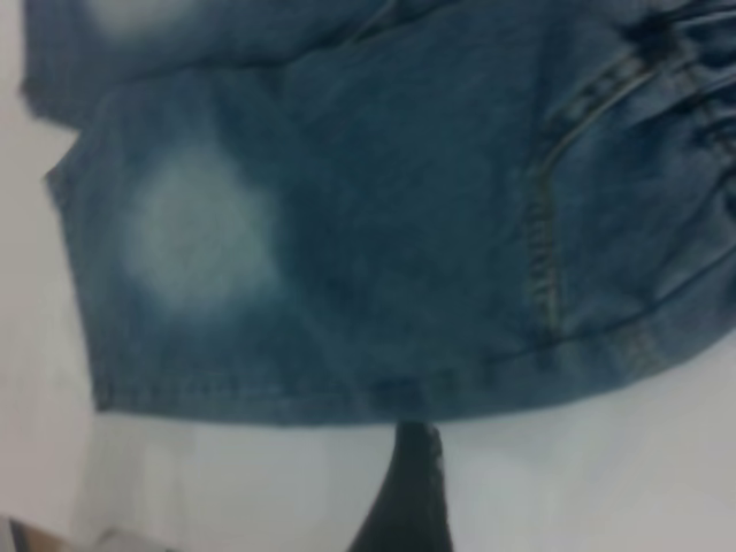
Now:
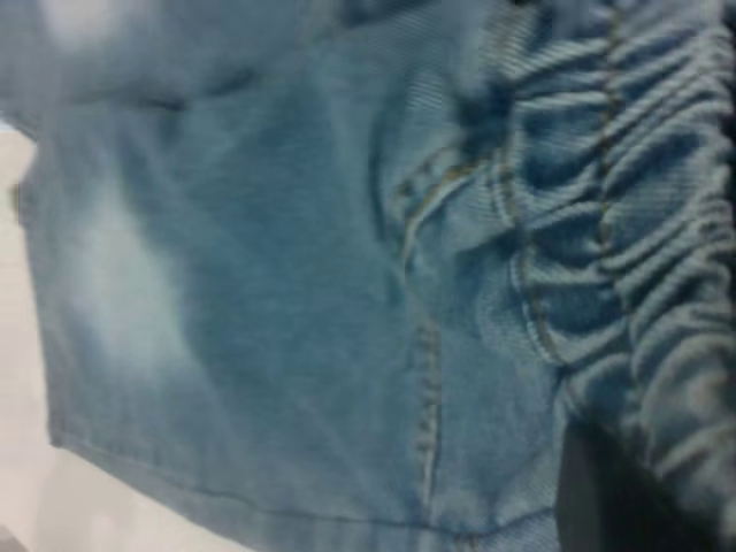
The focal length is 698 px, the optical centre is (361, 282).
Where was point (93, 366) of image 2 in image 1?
[152, 325]
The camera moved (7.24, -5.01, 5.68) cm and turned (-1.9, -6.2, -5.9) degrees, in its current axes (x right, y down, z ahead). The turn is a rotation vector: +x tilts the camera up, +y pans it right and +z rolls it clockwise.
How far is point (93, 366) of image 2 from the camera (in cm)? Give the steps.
Match in image 1: (152, 325)
Lens distortion: small
Without the rotation = (152, 325) rotated by (1.9, 6.2, 5.9) degrees = (230, 284)
Parallax in x = 230 − 93 = 137 px
Pixels from centre = 230 − 361 = -131 px
Depth = (focal length × move right − pixels from centre × move ahead) / parallax = (698 × 7.24 − (-131) × 5.68) / 137 = (5053.52 − (-744.08)) / 137 = 5797.6 / 137 = 42.3 cm
